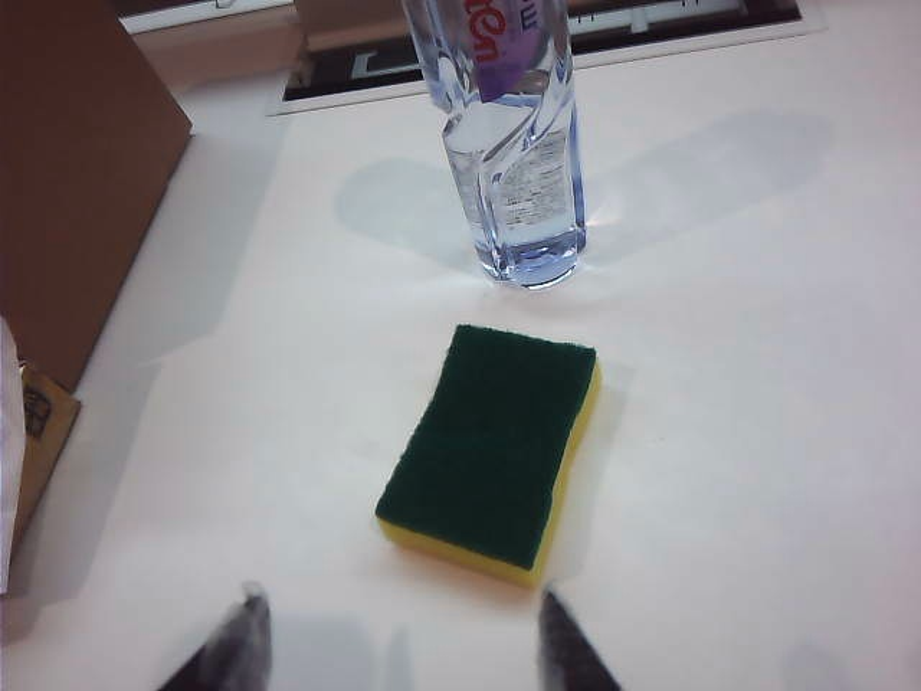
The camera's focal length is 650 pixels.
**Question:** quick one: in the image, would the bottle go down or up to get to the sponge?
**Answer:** Down.

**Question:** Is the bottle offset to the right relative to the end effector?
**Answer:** Yes.

